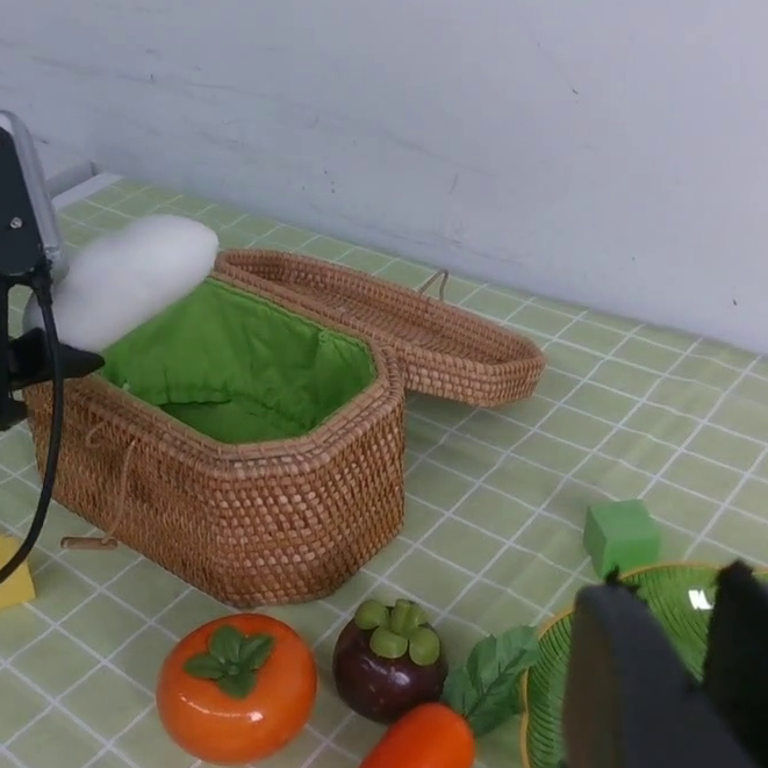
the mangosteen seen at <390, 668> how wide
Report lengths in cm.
6.3 cm.
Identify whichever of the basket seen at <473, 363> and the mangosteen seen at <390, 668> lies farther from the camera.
The basket.
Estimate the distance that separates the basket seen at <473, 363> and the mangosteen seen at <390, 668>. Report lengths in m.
0.242 m.
